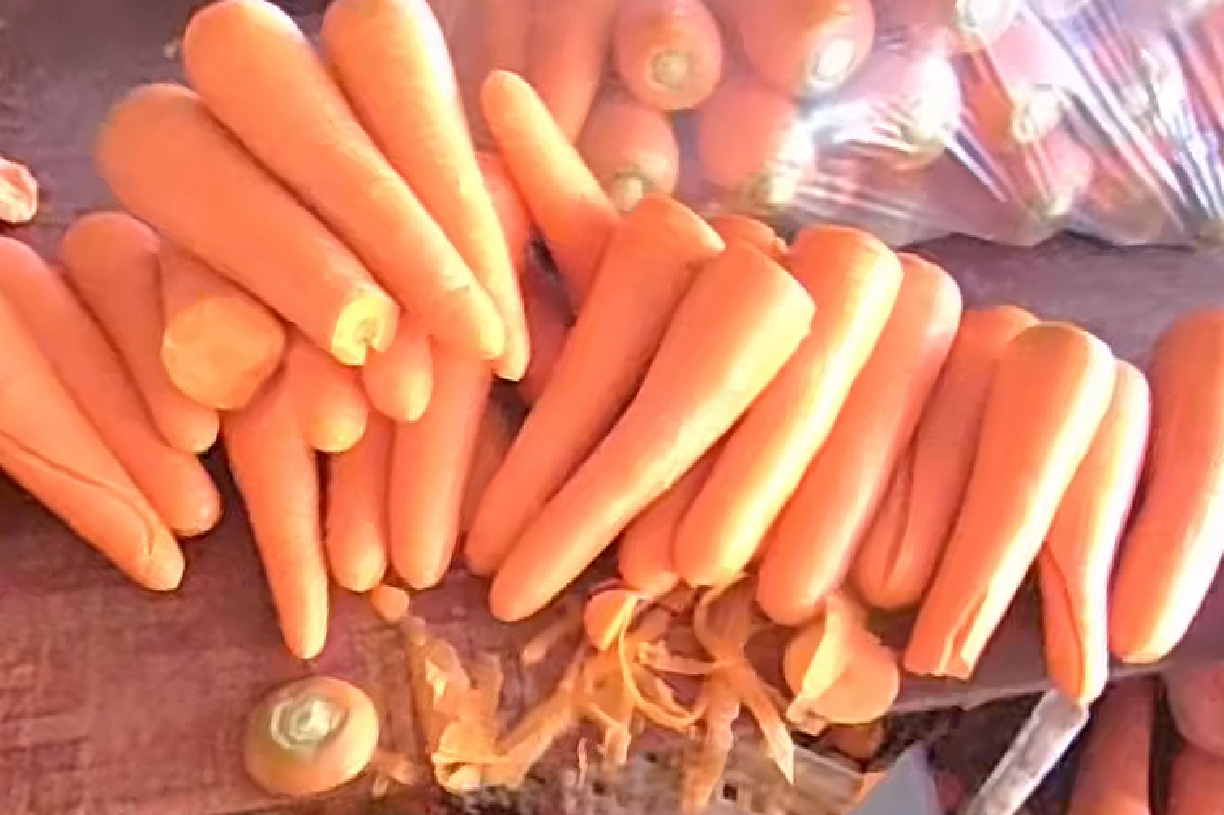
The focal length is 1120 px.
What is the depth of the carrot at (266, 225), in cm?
50.8
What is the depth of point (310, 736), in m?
0.477
